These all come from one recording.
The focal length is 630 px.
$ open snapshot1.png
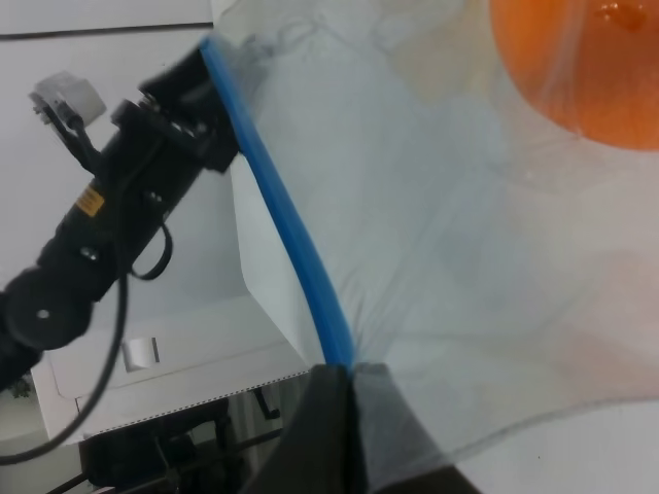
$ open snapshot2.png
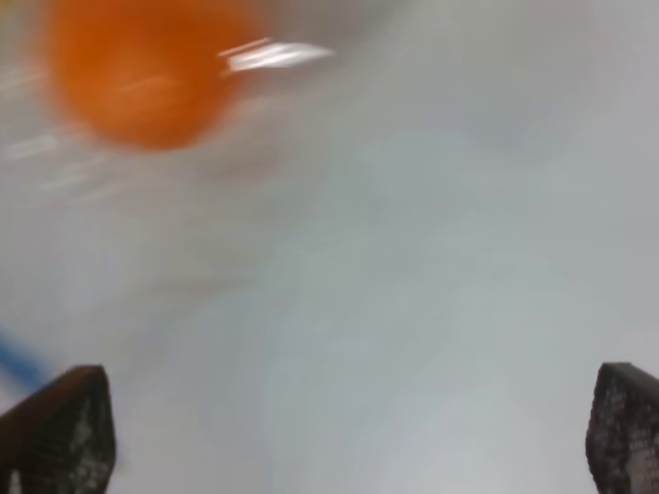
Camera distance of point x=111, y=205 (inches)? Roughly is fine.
12
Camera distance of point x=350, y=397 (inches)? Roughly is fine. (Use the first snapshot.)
4
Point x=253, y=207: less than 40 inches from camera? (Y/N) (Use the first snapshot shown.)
Y.
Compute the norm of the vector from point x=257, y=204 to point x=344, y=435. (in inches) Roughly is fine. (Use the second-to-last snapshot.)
26
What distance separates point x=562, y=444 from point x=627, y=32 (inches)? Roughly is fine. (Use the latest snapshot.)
6
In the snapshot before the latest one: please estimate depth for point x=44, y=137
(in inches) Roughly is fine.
31
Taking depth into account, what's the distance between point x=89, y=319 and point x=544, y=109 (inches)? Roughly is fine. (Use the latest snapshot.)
9
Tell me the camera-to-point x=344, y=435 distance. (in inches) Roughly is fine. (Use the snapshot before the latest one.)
4
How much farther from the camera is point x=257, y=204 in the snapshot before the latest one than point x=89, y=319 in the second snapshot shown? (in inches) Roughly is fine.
16
